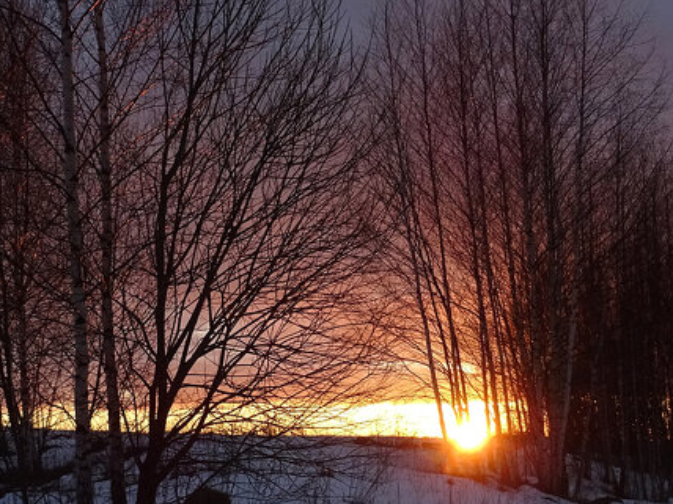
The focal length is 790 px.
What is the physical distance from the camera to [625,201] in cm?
2047

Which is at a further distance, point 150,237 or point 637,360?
point 637,360

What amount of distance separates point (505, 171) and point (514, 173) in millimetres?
204

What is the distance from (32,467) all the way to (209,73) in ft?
15.8

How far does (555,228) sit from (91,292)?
1192 centimetres

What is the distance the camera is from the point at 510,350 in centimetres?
1847

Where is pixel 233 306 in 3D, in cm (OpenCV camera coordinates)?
(-93, 51, 691)

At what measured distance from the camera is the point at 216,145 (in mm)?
6981

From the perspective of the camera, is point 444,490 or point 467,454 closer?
point 444,490

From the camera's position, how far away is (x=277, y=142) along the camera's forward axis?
6928mm

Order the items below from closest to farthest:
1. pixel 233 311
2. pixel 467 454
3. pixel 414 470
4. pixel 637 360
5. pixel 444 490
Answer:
pixel 233 311
pixel 444 490
pixel 414 470
pixel 467 454
pixel 637 360

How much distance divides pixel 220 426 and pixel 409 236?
1045 centimetres

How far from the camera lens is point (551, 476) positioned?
16.7 m

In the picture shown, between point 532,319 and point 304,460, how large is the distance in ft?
37.2

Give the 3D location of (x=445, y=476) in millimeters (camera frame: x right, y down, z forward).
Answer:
(2212, 4667, 16010)

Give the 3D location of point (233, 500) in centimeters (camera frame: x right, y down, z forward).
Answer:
(-117, 280, 851)

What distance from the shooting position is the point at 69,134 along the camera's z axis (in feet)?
23.7

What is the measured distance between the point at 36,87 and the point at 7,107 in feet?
1.45

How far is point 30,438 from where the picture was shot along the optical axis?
8438 mm

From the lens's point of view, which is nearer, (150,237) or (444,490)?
(150,237)

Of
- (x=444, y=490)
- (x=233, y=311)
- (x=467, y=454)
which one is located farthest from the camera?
(x=467, y=454)

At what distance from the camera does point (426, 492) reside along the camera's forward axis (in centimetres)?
1325

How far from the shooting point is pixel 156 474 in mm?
6990
